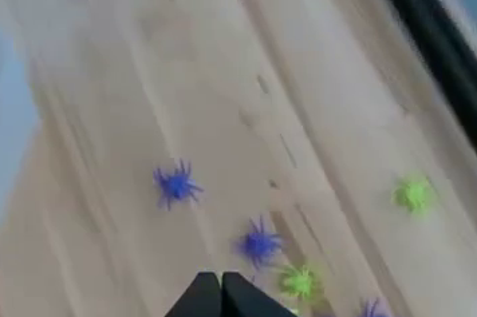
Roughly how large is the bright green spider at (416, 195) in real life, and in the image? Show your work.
Real size ≈ 2.5 cm
Edges: (393, 195), (433, 195)
Apparent size = 433 - 393 = 40 px
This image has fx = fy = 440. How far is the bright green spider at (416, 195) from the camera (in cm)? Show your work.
Distance = focal length × real size / apparent size = 440 × 2.5 / 40 = 27.5 cm
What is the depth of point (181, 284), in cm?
26.4
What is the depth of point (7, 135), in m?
0.254
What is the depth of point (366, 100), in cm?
28.5
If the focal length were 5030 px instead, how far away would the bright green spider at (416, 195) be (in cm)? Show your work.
Distance = focal length × real size / apparent size = 5030 × 2.5 / 40 = 314.4 cm
